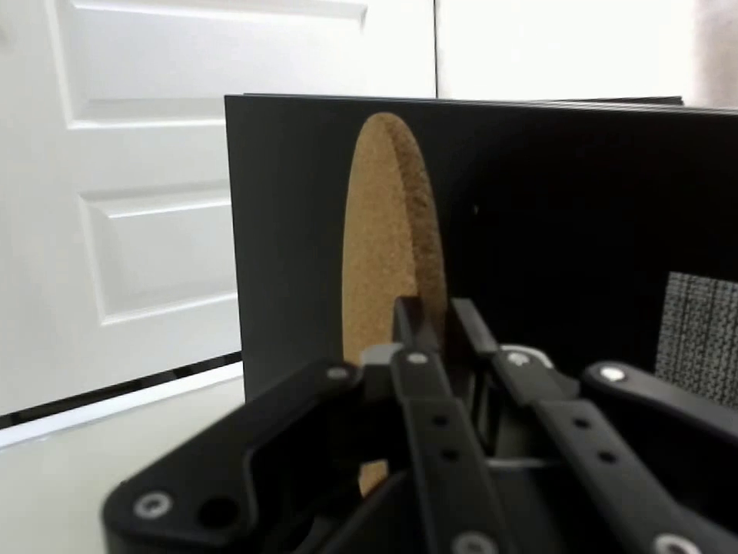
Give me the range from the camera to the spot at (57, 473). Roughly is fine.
roughly 767 millimetres

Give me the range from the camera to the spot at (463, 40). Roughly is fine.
roughly 1286 millimetres

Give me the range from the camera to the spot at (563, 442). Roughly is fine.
roughly 95 millimetres

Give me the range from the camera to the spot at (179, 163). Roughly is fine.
roughly 913 millimetres

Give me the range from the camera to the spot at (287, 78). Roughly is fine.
roughly 1014 millimetres

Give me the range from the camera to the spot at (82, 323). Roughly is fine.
roughly 858 millimetres

